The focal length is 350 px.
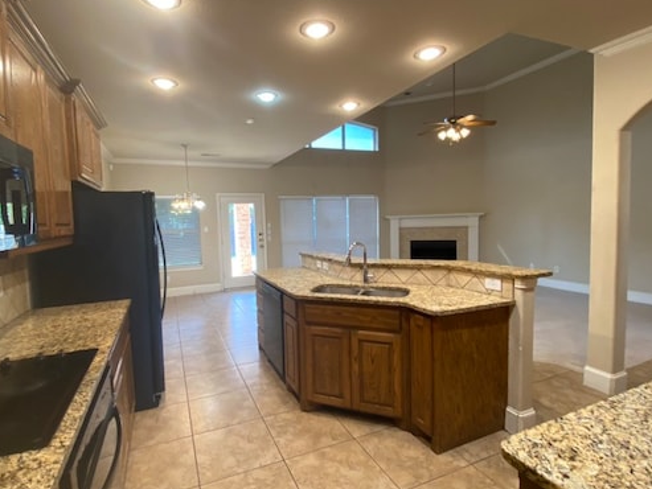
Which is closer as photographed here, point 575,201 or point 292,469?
point 292,469

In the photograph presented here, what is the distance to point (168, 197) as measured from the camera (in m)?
6.26

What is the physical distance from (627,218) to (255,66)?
2.95 meters

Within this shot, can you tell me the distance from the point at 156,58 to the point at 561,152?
664 centimetres

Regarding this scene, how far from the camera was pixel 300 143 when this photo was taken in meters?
5.12

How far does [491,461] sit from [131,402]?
2.28m

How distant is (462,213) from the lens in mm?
7762

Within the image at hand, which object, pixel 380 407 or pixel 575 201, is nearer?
pixel 380 407

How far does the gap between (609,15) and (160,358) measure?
12.4ft

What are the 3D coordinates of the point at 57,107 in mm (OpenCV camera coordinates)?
(-1670, -847, 2054)

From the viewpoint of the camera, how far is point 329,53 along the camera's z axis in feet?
7.75

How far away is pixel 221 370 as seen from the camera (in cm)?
327

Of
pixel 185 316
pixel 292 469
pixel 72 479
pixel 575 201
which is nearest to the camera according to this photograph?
pixel 72 479

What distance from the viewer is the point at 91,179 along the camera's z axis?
269cm

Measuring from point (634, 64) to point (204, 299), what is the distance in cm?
606

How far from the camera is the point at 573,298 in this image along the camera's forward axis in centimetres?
589

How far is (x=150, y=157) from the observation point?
19.2 ft

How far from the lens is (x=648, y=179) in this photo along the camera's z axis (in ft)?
17.6

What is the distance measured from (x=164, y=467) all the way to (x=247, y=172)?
18.9 feet

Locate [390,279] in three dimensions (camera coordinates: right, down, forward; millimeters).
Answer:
(510, 285, 2824)

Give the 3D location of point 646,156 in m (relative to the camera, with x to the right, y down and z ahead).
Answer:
(4.64, -1.28, 5.34)

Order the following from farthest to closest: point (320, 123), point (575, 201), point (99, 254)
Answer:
1. point (575, 201)
2. point (320, 123)
3. point (99, 254)

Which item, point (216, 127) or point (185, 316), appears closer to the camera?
point (216, 127)
